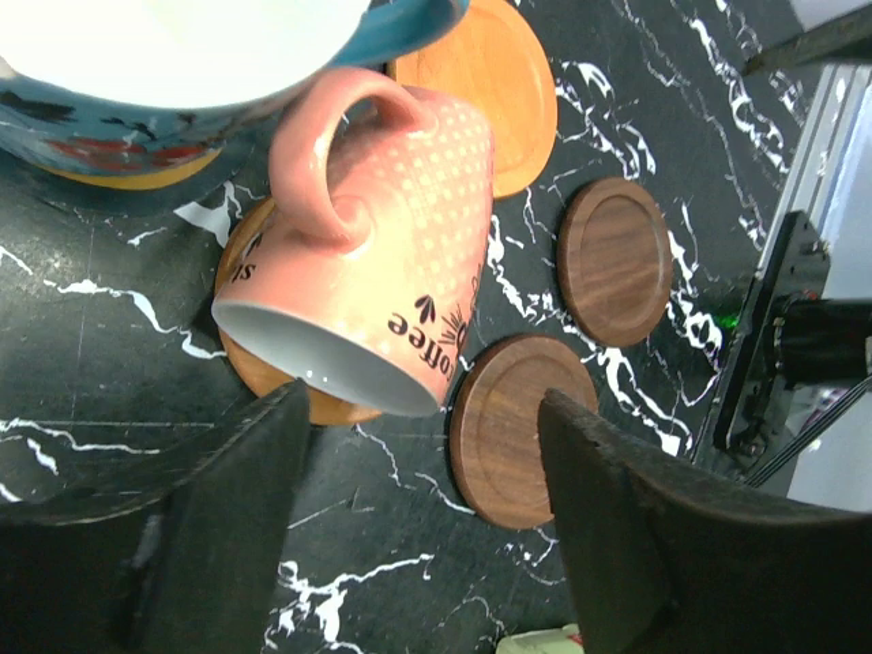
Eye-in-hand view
> Would you say my fingertips are to the left of the salmon-pink mug? Yes or no?
no
> Horizontal centring check: should the orange coaster at (262, 378) move left or right, with the camera held still?
right
